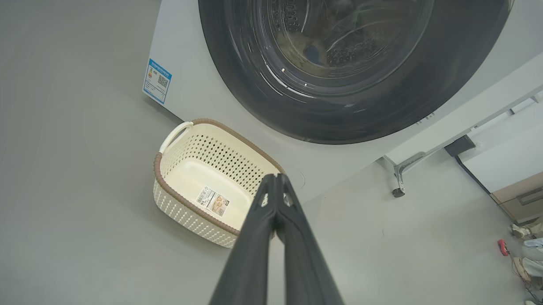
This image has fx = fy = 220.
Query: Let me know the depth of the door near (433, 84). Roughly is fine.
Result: 0.35 m.
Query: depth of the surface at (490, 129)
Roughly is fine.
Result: 2.86 m.
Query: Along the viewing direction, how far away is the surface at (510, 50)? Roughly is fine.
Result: 0.32 m.
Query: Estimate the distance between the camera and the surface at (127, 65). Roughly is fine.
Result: 0.68 m.
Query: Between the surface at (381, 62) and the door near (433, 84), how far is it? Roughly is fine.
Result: 0.10 m.
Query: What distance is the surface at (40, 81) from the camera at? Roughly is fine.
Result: 0.50 m.
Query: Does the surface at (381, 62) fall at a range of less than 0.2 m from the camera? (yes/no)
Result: No.
